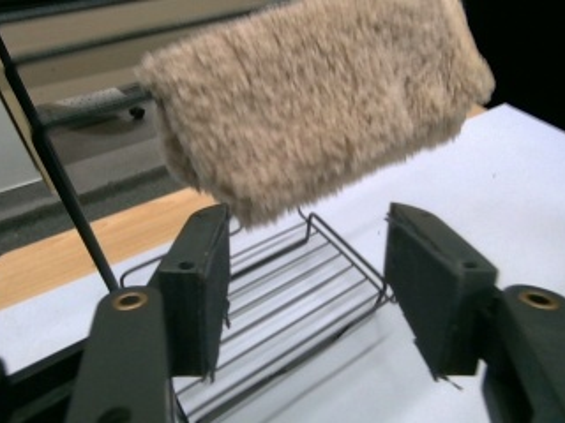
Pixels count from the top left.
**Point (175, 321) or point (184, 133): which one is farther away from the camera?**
point (184, 133)

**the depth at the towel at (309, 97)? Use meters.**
0.135 m

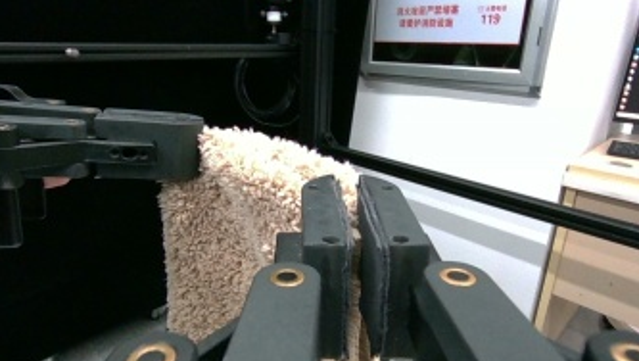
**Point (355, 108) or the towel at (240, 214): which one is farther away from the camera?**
point (355, 108)

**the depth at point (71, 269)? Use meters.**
1.266 m

